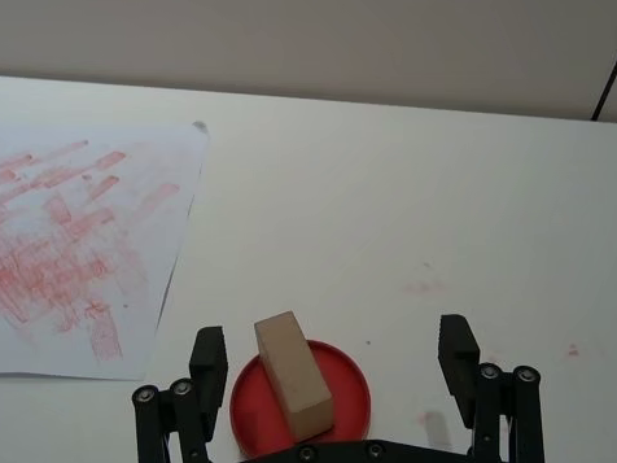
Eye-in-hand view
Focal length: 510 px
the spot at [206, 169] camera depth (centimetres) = 35
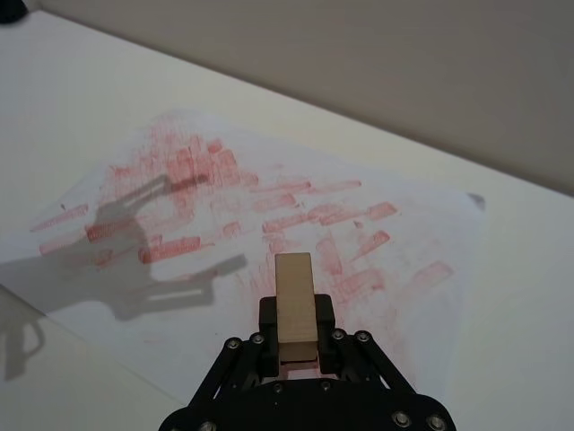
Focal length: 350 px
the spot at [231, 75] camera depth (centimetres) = 37
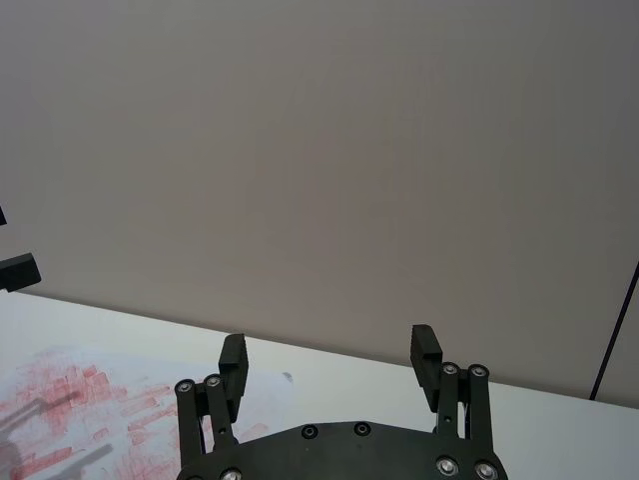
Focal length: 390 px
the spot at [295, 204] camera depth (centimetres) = 39
